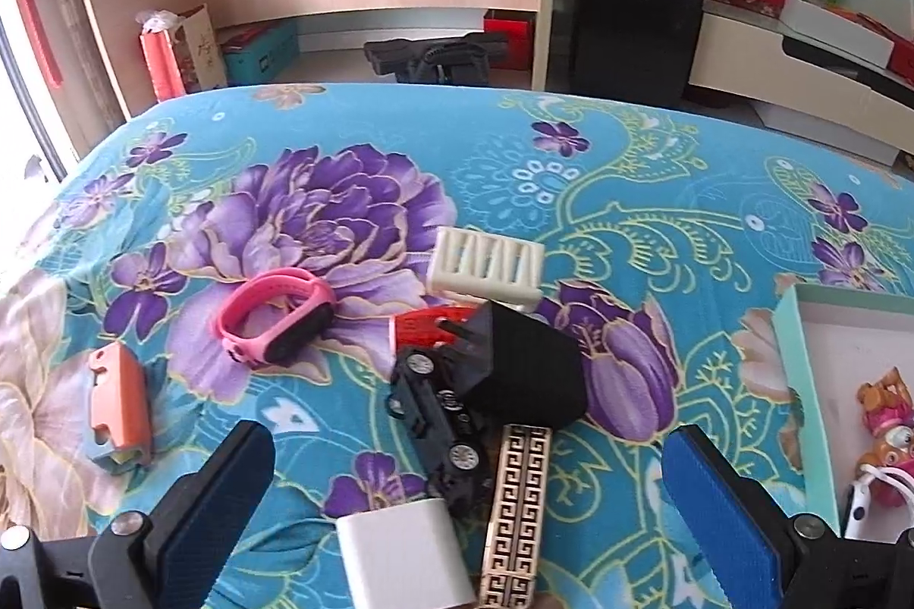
### If pixel rows were numbered from the bottom of the photo upward, which of the gold patterned bar or the cream slotted block at (491, 266) would sit on a higher-numbered row?
The cream slotted block

### Reading the picture as a north-up map, is the white charger block at (400, 558) further south than the black adapter?
Yes

### Suppose the robot wants the orange case at (119, 403) to leave its view as fast as possible. Should it rotate the camera right or left?
Right

